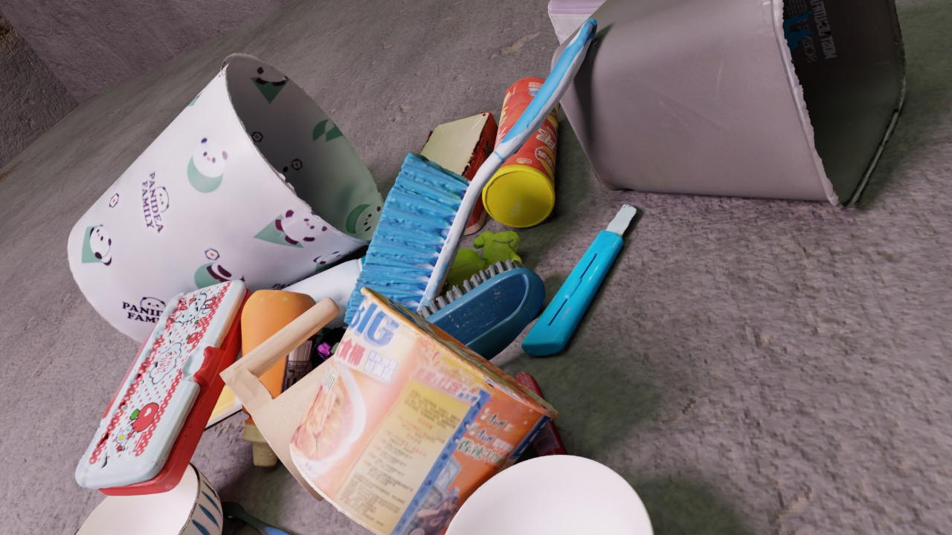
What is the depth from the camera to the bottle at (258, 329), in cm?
58.9
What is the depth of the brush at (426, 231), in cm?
57.9
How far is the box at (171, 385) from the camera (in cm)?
56.6
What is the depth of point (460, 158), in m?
0.738
